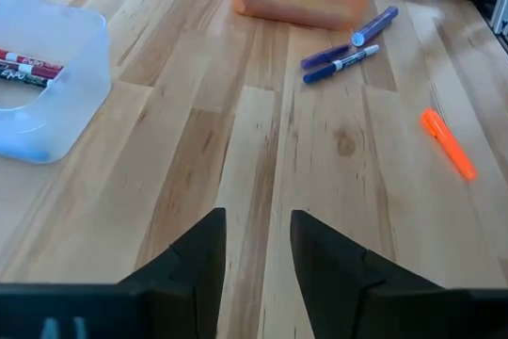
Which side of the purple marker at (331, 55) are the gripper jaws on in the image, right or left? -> Left.
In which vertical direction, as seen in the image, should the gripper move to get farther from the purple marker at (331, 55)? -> Down.
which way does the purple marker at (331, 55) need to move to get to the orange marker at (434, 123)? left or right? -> Right.
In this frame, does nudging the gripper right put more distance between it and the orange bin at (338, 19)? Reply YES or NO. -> NO.
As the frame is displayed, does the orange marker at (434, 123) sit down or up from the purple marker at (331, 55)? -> Down.
